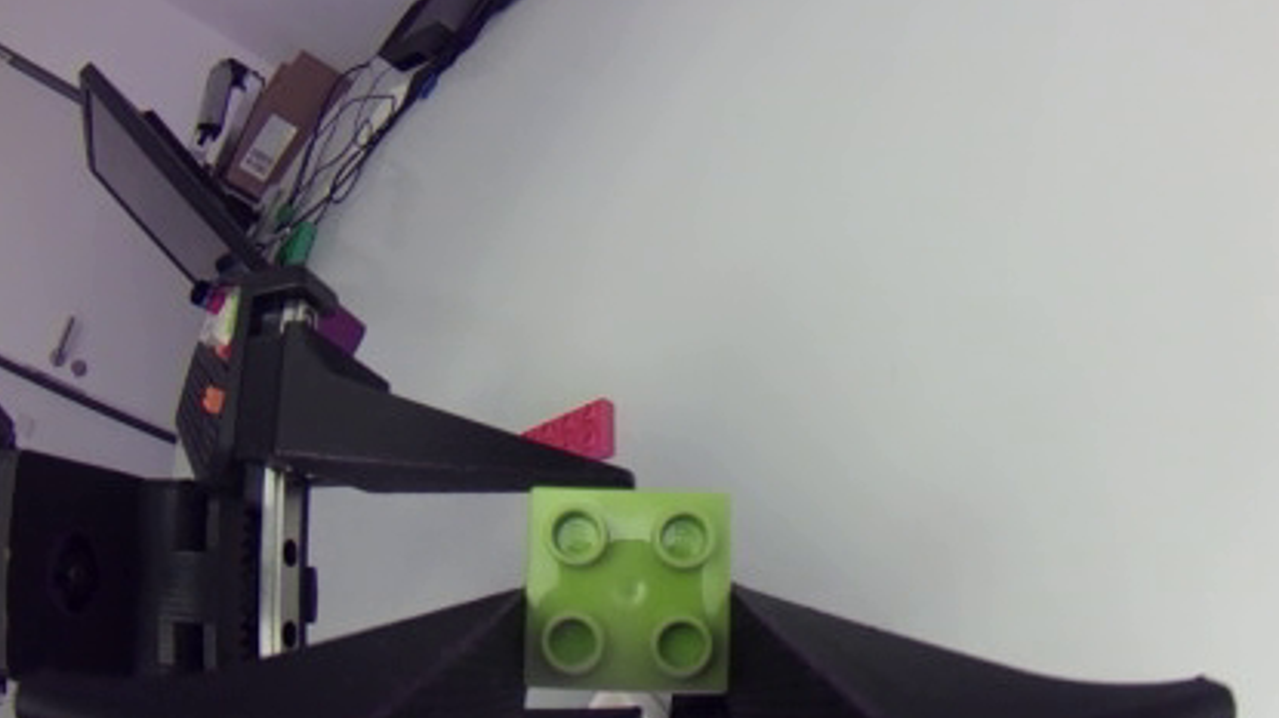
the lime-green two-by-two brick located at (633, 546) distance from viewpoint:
0.11m
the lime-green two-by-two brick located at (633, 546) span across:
0.03m
